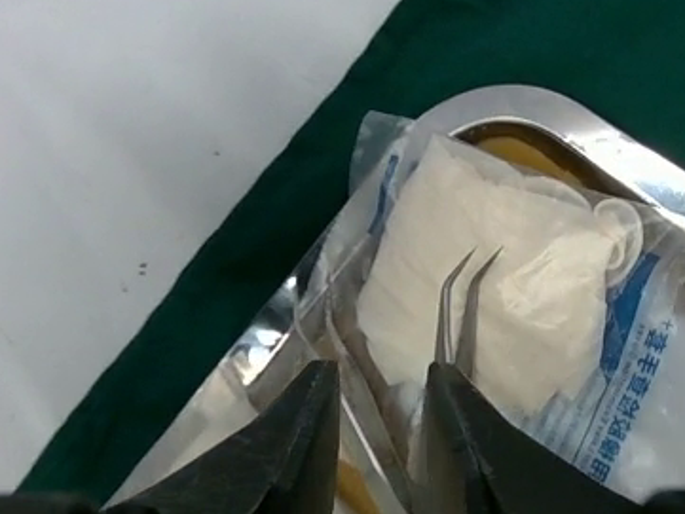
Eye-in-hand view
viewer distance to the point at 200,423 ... 233mm
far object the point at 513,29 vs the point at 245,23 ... The point at 245,23
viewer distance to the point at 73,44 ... 327mm
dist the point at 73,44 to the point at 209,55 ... 76mm
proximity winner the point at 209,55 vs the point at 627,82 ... The point at 627,82
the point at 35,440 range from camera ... 293mm
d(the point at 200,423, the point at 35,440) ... 98mm
